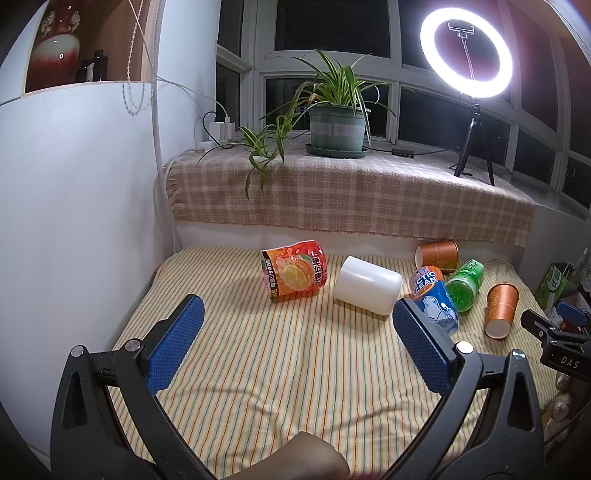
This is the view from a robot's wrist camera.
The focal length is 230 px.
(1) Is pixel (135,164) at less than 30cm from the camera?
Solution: No.
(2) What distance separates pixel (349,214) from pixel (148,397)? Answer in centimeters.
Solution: 43.4cm.
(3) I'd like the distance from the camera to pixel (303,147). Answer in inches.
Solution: 23.5in.
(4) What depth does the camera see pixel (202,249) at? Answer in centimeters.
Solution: 51.3cm.
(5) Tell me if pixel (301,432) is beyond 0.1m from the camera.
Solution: Yes.
